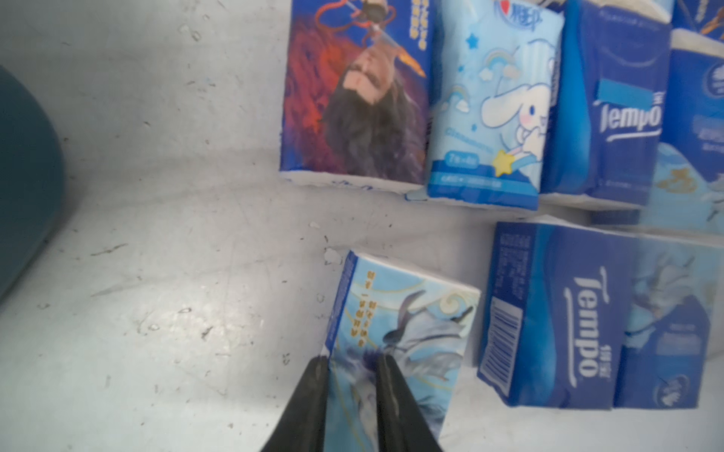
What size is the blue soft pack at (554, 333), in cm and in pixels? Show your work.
True span ~ 7.0 cm
Edge pixels: (546, 406), (567, 225)
Span in pixels = sqrt((567 - 546)**2 + (406 - 225)**2) = 182 px
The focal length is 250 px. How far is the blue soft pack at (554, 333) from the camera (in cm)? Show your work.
Depth = focal length * true span / span in pixels = 250 * 7.0 / 182 = 9.6 cm
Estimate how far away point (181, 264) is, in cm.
10.6
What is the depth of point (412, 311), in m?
0.09
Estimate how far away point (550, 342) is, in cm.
10.2
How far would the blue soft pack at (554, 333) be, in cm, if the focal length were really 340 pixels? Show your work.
Depth = focal length * true span / span in pixels = 340 * 7.0 / 182 = 13.1 cm
